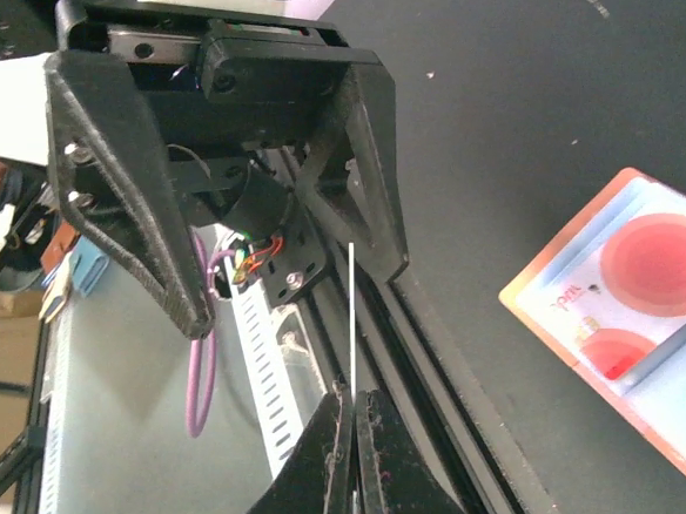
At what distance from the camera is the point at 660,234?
231 millimetres

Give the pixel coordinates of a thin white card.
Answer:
[352,312]

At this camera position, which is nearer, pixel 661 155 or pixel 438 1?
pixel 661 155

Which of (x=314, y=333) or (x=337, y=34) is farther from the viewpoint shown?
(x=314, y=333)

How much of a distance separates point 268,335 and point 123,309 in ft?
1.020

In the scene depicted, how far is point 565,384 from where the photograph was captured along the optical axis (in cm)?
24.4

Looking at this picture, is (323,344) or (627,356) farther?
(323,344)

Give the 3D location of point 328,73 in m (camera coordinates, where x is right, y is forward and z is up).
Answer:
(-0.005, 0.169, 0.068)

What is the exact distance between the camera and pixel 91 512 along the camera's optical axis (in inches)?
18.99

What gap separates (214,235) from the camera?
0.531 metres

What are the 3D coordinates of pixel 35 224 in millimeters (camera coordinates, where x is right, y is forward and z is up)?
(-763, 1128, 80)

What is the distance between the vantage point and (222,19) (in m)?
0.154

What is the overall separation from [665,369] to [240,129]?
0.219m

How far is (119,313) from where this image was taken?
0.615m

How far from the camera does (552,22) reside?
0.338 meters

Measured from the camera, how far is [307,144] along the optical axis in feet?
0.674

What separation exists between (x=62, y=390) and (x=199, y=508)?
0.378 meters

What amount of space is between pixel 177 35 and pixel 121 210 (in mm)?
60
